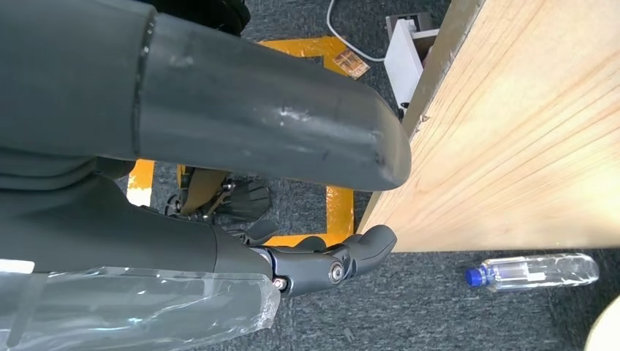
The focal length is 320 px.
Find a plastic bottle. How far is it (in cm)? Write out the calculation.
Location: (534, 270)
Edges: (465, 277), (598, 267)
Size in the image = sqrt((598 - 465)^2 + (277 - 267)^2) = 133 px
Real size: about 22.3 cm
Depth = focal length * real size / size in the image = 320 * 22.3 / 133 = 53.7 cm
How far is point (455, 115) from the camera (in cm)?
11.3
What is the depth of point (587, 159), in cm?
15.5
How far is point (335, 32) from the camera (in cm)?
78.4
